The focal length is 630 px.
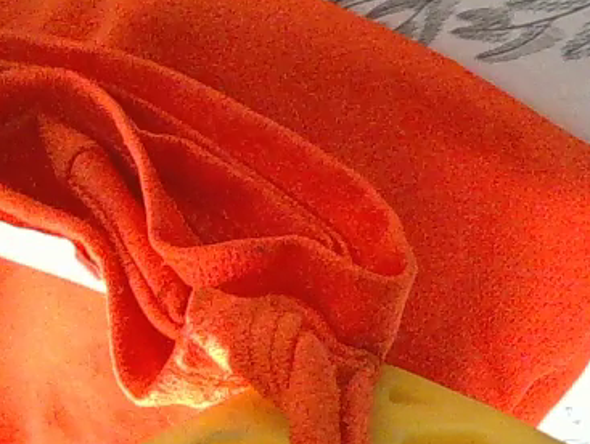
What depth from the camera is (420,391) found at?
8.2 cm

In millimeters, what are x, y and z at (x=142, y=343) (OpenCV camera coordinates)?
(-23, 18, 100)

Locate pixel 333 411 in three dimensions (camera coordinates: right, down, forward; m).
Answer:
(0.005, 0.022, 0.077)

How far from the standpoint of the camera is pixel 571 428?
148 mm

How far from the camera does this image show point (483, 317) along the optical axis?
12.7 centimetres

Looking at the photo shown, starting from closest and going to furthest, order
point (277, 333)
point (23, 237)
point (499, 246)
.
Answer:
point (277, 333) → point (23, 237) → point (499, 246)

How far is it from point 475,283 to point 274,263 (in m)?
0.055

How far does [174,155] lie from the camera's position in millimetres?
109

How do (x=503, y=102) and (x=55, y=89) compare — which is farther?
(x=503, y=102)

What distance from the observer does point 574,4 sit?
0.121m

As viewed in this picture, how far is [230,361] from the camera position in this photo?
0.082 meters

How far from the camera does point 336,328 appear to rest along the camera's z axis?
0.287 feet

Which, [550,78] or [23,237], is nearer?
[23,237]

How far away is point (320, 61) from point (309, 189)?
0.134 feet

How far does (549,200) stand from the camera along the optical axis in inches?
4.86

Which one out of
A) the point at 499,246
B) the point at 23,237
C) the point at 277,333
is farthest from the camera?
the point at 499,246

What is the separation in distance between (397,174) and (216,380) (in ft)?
0.212

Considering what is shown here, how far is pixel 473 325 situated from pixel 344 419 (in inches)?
2.35

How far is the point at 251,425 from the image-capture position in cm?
7.6

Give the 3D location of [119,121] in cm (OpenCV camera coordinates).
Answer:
(-2.8, -1.6, 10.3)

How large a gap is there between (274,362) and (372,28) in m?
0.088
